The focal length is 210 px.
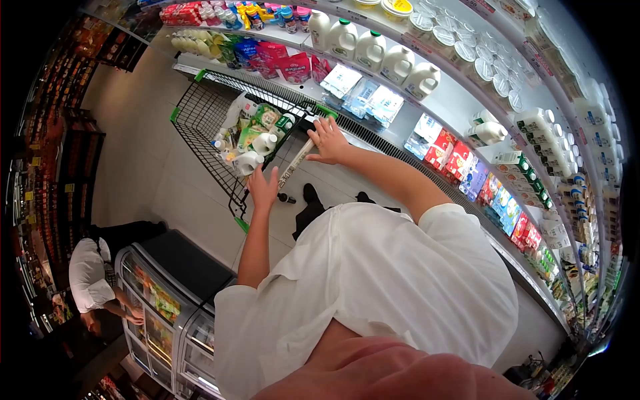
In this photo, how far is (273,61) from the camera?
38.18 inches

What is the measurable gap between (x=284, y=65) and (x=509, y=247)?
2.11 m

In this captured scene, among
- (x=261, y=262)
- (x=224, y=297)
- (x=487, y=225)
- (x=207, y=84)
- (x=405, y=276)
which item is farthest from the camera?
(x=487, y=225)

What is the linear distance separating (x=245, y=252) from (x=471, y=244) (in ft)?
1.76

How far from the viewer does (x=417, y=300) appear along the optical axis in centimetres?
19.5

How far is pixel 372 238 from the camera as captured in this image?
13.24 inches

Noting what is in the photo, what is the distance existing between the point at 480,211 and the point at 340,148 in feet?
4.07

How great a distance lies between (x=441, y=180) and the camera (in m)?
1.13

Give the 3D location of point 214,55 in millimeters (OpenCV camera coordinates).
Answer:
(-772, -1106, 1018)

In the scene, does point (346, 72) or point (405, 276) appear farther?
point (346, 72)

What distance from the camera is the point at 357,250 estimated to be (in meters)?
0.32

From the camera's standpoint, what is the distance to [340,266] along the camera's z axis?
0.30m

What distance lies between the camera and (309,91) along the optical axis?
1112mm

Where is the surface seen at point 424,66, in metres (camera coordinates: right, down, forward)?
(0.364, -0.504, 0.532)

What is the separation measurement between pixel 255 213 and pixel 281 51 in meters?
1.02

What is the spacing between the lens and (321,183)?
5.465 feet

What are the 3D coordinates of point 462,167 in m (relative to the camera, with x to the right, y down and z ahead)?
(0.775, -0.229, 0.920)

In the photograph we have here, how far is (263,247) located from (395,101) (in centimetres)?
85.1

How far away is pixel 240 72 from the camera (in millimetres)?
1134

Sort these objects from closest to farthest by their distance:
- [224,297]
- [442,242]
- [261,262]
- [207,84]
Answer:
[442,242]
[224,297]
[261,262]
[207,84]

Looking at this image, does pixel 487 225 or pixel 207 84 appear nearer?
pixel 207 84

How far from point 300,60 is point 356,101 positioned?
39.3 cm

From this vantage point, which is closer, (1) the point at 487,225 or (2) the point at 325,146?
(2) the point at 325,146
